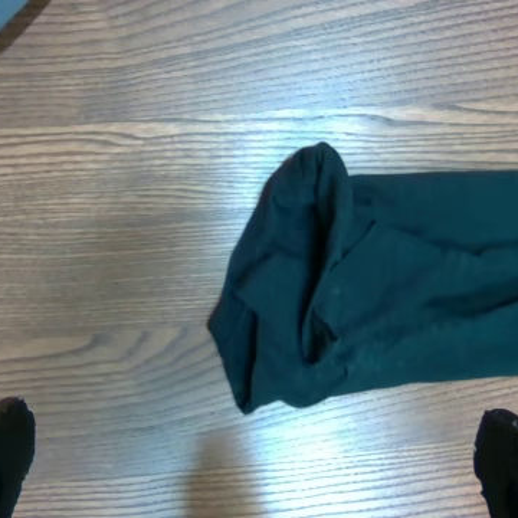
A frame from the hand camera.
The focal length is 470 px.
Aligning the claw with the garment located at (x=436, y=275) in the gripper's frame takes 14.5 cm right and 10.5 cm down.
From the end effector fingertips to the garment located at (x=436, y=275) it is 31.8 cm.
